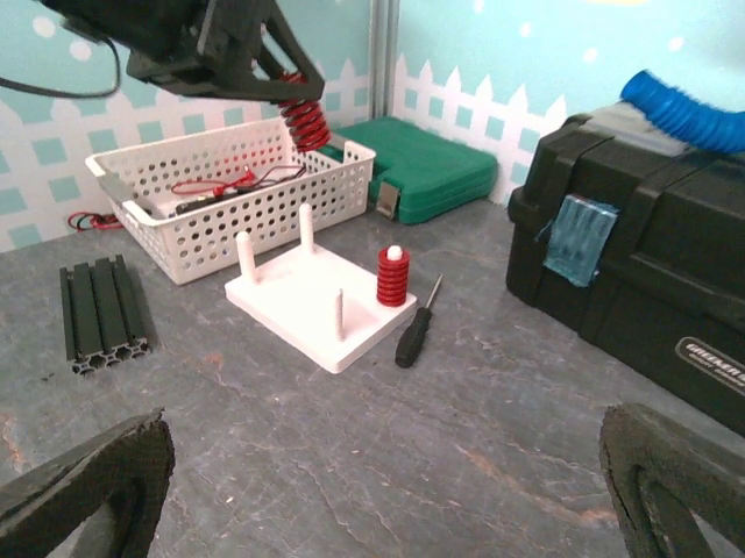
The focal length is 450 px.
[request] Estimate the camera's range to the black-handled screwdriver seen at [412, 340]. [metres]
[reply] Approx. 0.406 m.
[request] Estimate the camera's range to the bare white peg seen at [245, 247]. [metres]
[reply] Approx. 0.428 m.
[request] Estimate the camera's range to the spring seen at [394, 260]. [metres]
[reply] Approx. 0.409 m.
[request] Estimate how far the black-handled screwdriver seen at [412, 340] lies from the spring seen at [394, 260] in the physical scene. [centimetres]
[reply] Approx. 7.3 cm.
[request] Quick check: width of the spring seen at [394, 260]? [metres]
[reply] Approx. 0.028 m.
